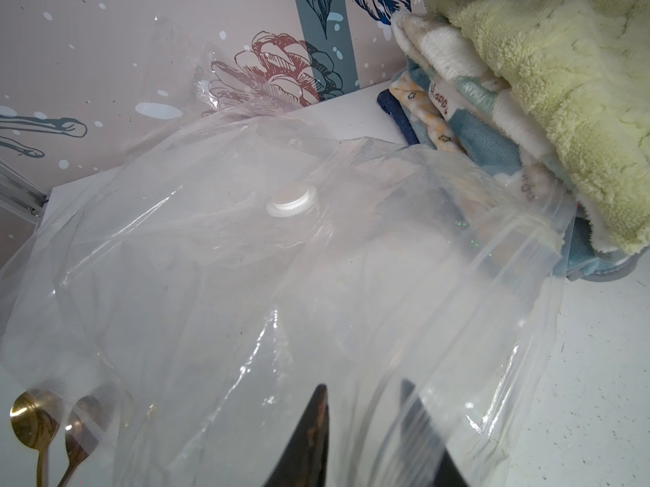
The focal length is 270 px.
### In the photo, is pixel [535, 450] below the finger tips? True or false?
True.

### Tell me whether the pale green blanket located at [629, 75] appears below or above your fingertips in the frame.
Above.

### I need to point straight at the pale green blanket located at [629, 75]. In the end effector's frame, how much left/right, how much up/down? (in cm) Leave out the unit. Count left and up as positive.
[-23.1, 9.9]

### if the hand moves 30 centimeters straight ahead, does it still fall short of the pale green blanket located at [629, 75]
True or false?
False.

